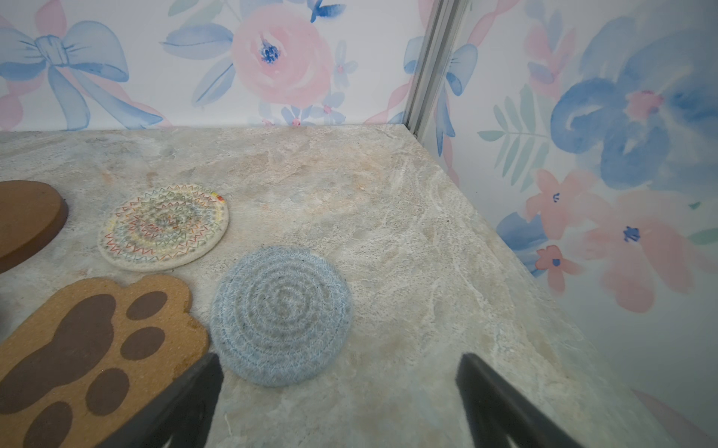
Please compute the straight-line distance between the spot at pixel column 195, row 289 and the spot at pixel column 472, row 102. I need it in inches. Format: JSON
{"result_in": 16.0}
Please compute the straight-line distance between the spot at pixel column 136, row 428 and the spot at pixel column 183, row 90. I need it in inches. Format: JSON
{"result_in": 16.3}
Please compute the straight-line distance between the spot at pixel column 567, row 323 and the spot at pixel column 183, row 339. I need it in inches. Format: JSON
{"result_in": 11.9}
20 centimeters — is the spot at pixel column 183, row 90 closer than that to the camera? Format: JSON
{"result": false}
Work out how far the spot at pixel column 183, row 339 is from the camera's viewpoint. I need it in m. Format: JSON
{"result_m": 0.168}
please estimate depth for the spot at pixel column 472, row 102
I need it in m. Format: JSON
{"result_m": 0.364}
